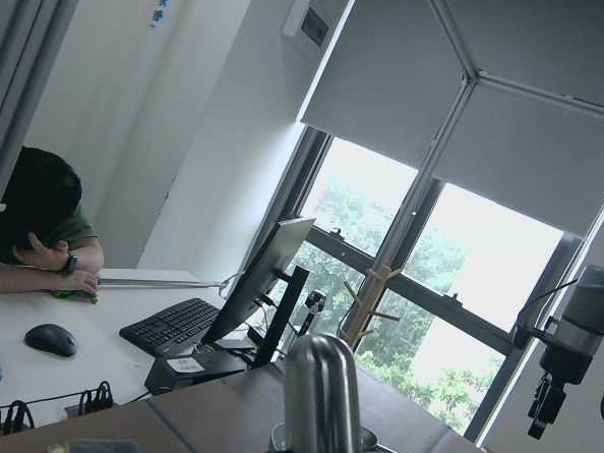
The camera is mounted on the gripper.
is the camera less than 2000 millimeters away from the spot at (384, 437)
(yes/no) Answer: yes
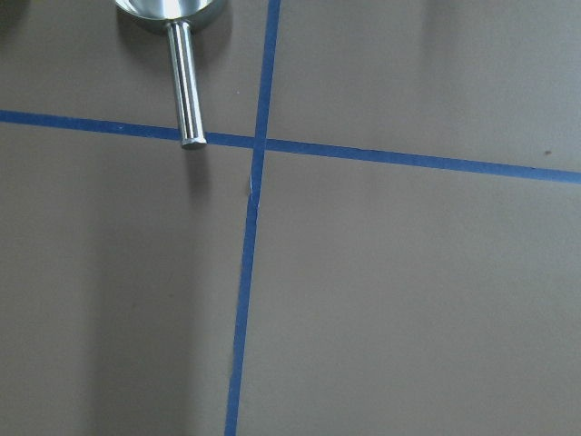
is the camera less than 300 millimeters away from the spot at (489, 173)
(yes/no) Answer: no
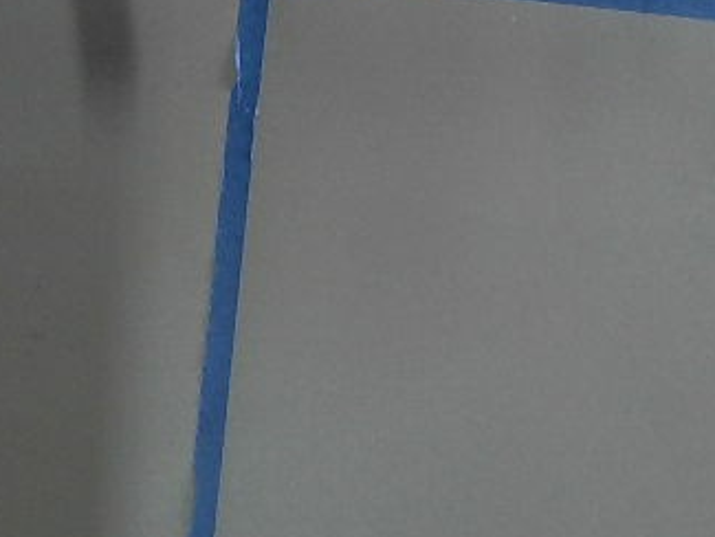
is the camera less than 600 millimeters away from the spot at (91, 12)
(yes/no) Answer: yes
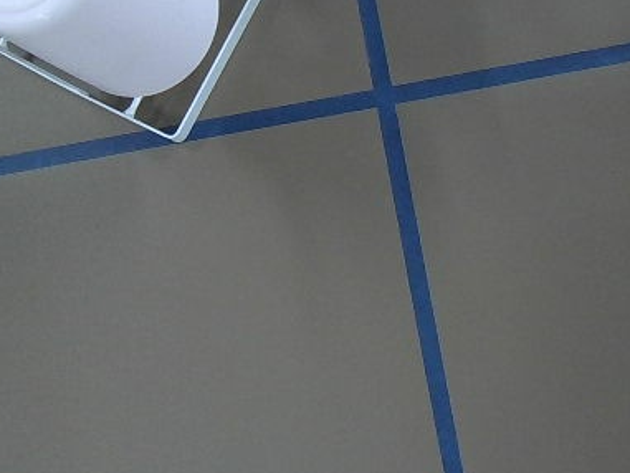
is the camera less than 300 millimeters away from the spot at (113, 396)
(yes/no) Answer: no
